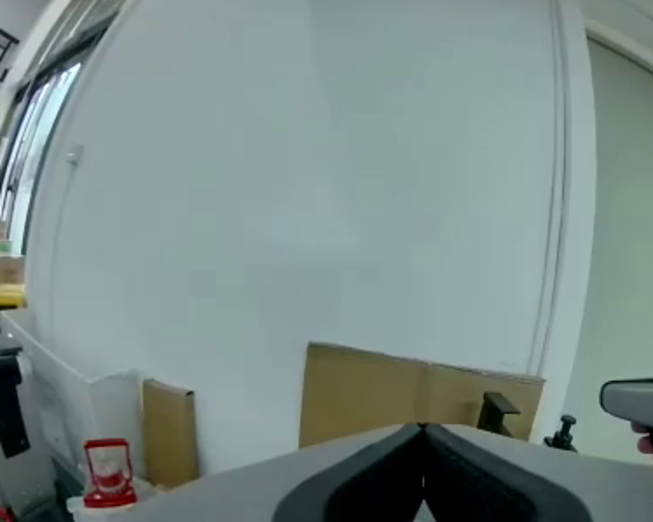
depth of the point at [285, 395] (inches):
25.9
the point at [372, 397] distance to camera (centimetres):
57.8
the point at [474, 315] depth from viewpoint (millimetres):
551
